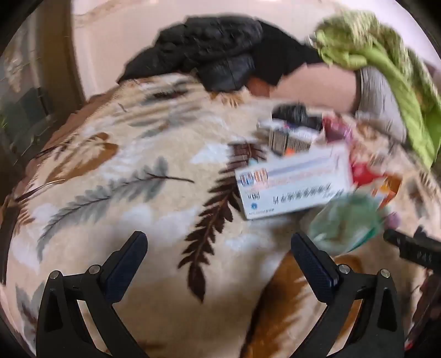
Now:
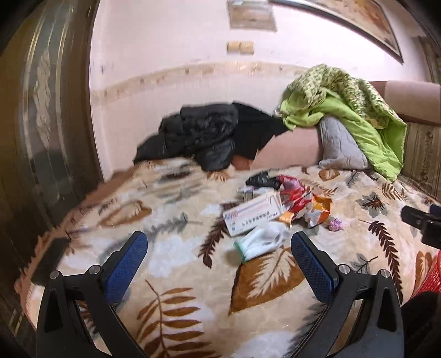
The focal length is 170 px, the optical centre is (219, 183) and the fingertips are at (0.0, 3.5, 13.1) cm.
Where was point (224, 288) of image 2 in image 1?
[226, 351]
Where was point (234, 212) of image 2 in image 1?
[260, 172]
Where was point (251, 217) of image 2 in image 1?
[294, 190]
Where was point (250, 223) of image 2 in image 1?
[290, 201]
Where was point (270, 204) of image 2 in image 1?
[336, 170]
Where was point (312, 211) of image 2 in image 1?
[374, 193]
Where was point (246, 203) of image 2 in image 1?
[285, 159]
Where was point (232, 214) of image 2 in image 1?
[256, 177]
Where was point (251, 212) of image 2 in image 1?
[295, 179]
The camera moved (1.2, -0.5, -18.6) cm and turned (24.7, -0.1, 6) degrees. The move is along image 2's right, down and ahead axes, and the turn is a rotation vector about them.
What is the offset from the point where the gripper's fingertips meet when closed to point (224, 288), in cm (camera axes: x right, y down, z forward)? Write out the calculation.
Match in image 1: (226, 351)
Lens distortion: too large to triangulate
Depth by eye ≈ 20.8 cm
Right of the camera ≈ 0.7 cm
Down from the camera ≈ 14.9 cm
From the fingertips = (right, down, depth) - fingertips = (0.7, 14.9, 20.8) - (0.0, 3.5, 13.1) = (0.7, 11.4, 7.7) cm
If I closed now, would that point be between the fingertips? no
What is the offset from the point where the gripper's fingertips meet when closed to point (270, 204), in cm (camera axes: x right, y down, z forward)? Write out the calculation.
Match in image 1: (336, 170)
Lens distortion: too large to triangulate
Depth by eye ≈ 30.6 cm
Right of the camera ≈ 9.5 cm
Down from the camera ≈ 3.9 cm
From the fingertips = (right, down, depth) - fingertips = (9.5, 3.9, 30.6) - (0.0, 3.5, 13.1) = (9.5, 0.4, 17.5) cm
If I closed now, would that point be between the fingertips? no
